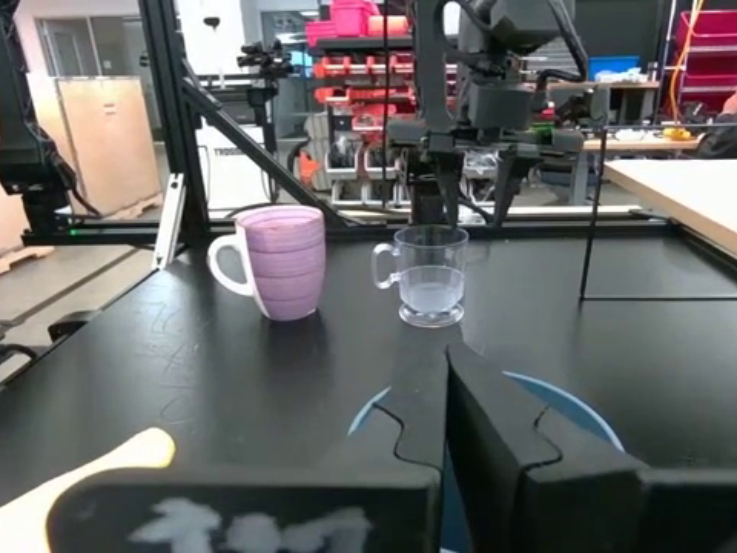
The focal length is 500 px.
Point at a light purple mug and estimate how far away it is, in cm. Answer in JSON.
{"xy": [284, 264], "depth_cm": 48.4}
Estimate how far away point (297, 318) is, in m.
0.52
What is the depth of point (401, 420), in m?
0.07
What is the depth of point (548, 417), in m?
0.07
